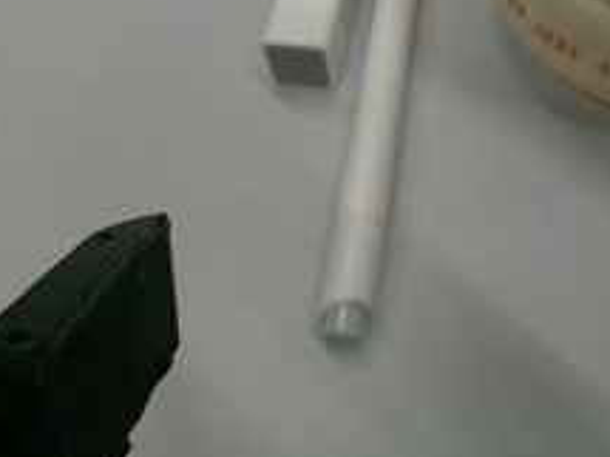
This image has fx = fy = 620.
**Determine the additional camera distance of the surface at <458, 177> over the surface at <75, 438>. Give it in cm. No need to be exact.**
9

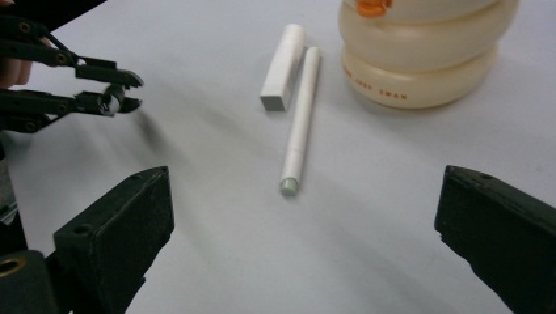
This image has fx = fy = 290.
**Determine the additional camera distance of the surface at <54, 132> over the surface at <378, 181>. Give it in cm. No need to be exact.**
12

